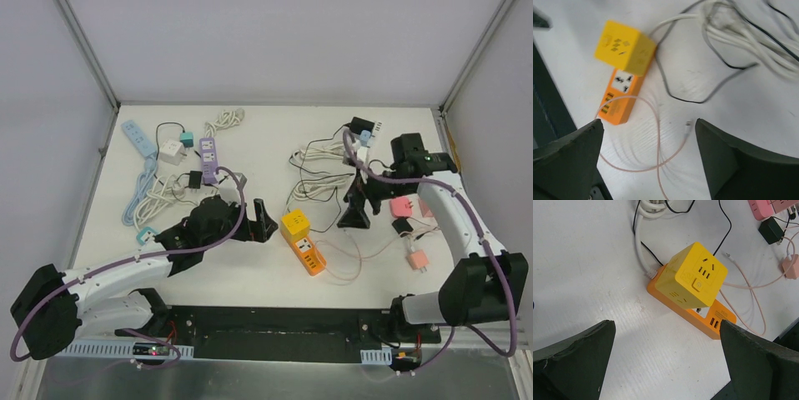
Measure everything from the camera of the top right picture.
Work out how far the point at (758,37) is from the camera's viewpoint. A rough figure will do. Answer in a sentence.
The distance between the lens and the point at (758,37) is 25 cm.
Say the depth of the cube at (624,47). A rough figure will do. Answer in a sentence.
The camera is separated from the cube at (624,47) by 22 cm.
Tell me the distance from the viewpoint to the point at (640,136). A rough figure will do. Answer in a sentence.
The range from the camera to the point at (640,136) is 30 cm.
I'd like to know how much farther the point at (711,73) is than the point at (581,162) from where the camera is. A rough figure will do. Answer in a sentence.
The depth of the point at (711,73) minus the depth of the point at (581,162) comes out to 17 cm.
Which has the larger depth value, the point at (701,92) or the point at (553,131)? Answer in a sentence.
Of the point at (701,92) and the point at (553,131), the one with the larger depth is the point at (553,131).
